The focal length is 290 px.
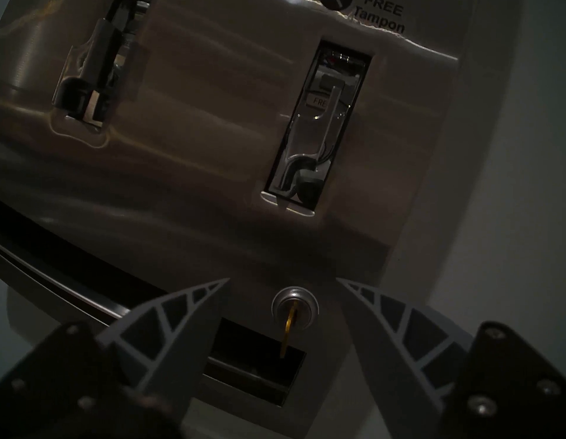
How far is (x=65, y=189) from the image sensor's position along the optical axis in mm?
151

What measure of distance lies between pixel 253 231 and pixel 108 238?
0.082 m

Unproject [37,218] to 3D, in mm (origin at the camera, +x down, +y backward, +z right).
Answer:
(1, -158, -152)

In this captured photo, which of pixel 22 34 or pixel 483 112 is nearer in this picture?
pixel 22 34

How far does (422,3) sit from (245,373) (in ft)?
0.712

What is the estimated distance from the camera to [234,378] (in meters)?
0.157

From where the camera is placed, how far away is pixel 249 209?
0.142 metres

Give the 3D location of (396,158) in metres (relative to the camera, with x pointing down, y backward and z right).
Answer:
(-0.030, -0.137, 0.056)

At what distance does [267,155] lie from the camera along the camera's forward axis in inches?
5.62

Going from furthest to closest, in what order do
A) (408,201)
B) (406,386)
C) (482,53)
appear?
(482,53) > (408,201) > (406,386)

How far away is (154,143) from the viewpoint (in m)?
0.143

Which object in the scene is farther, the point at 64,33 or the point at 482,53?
the point at 482,53

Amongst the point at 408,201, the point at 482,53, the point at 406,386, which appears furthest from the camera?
the point at 482,53

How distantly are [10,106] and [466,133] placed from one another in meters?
0.318

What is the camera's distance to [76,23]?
13.7 cm

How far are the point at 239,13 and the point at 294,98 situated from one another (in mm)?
56

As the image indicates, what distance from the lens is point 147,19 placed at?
5.53 inches

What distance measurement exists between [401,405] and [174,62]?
0.177 meters

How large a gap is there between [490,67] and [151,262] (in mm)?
280

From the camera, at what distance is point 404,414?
0.073 m

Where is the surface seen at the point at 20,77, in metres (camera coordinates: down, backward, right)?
(-0.088, -0.143, -0.165)

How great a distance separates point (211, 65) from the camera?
14.1cm

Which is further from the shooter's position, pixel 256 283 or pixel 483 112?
pixel 483 112
